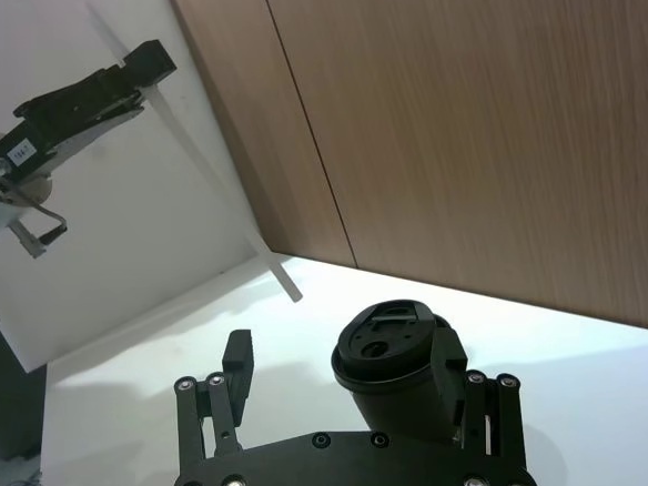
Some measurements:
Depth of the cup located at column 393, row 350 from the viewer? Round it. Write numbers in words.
Twenty-eight centimetres

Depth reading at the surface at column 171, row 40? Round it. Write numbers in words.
Eighty-six centimetres

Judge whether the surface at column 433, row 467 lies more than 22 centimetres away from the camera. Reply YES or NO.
NO

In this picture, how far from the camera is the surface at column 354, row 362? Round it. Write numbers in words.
Twenty-nine centimetres

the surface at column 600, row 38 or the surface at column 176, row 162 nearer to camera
The surface at column 600, row 38

